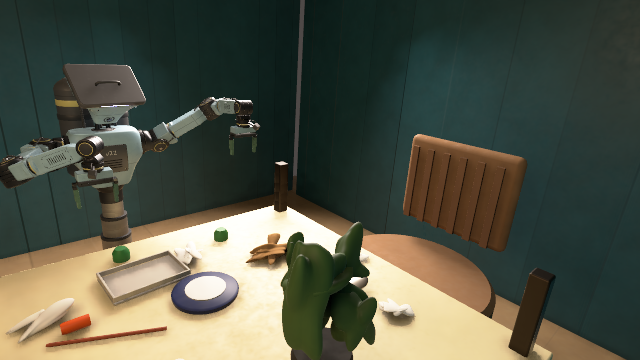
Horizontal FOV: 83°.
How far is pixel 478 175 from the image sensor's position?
2.105m

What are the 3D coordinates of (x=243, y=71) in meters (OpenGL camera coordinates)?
(-0.806, 1.143, -3.818)

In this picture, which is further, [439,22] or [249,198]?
[249,198]

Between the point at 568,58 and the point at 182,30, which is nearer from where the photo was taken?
the point at 568,58

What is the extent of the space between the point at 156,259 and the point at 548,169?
95.86 inches

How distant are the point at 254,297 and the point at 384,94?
247.3 centimetres

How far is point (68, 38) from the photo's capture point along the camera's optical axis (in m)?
2.770

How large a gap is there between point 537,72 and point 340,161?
201.4 centimetres

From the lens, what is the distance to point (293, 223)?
195.8 centimetres

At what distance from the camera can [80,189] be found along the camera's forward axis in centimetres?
311.4

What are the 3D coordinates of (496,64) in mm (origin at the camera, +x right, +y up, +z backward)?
(1249, 817, -2563)

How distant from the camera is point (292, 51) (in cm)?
415.4

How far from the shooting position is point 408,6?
2.995 m

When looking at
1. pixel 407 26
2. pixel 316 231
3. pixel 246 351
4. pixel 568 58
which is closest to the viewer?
pixel 246 351

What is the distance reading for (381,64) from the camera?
329.6 cm

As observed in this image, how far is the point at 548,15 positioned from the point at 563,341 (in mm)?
2122

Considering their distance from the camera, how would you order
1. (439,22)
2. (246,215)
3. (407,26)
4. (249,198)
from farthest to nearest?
1. (249,198)
2. (407,26)
3. (439,22)
4. (246,215)

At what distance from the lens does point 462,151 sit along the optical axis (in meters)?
2.169

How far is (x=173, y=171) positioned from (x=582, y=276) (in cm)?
349.9

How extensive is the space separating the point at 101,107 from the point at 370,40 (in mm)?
2478

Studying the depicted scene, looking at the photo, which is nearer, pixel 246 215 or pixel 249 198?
pixel 246 215

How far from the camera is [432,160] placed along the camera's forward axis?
231.3 centimetres

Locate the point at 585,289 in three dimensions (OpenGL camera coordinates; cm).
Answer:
(175.2, -72.3, -239.1)
